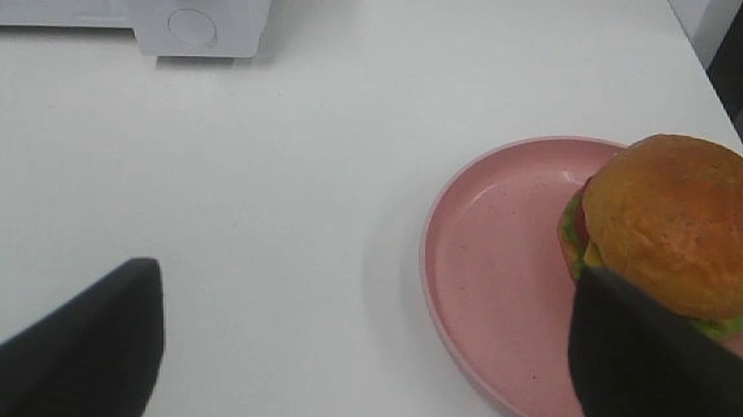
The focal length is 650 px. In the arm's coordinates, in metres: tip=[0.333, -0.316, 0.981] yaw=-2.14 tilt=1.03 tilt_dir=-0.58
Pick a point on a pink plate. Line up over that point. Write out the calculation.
Pink plate: pixel (491, 268)
Going straight down, the gripper lands: below the image
Gap right in the image ≈ 0.084 m
Gap up in the image ≈ 0.132 m
Image right, in the arm's axes = (cos(yaw), sin(yaw)) = (cos(-2.14), sin(-2.14)) = (-0.539, -0.842)
Image up, in the arm's axes = (-sin(yaw), cos(yaw)) = (0.842, -0.539)
Move = gap right · image right + gap up · image up = 0.084 · (-0.539, -0.842) + 0.132 · (0.842, -0.539) = (0.066, -0.142) m
New position = tip + move = (0.333, -0.316) + (0.066, -0.142) = (0.399, -0.458) m
Distance to move = √(0.066² + (-0.142)²) = 0.157 m
Lined up before the move (within 0.02 m)? 0.157 ≥ 0.02, so no
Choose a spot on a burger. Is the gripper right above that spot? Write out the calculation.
Burger: pixel (680, 229)
Going straight down, the gripper lands: below the image
Gap right in the image ≈ 0.159 m
Gap up in the image ≈ 0.114 m
Image right, in the arm's axes = (cos(yaw), sin(yaw)) = (cos(-2.14), sin(-2.14)) = (-0.539, -0.842)
Image up, in the arm's axes = (-sin(yaw), cos(yaw)) = (0.842, -0.539)
Move = gap right · image right + gap up · image up = 0.159 · (-0.539, -0.842) + 0.114 · (0.842, -0.539) = (0.010, -0.195) m
New position = tip + move = (0.333, -0.316) + (0.010, -0.195) = (0.343, -0.511) m
Distance to move = √(0.010² + (-0.195)²) = 0.195 m
Lined up (within 0.02 m)? 0.195 ≥ 0.02, so no
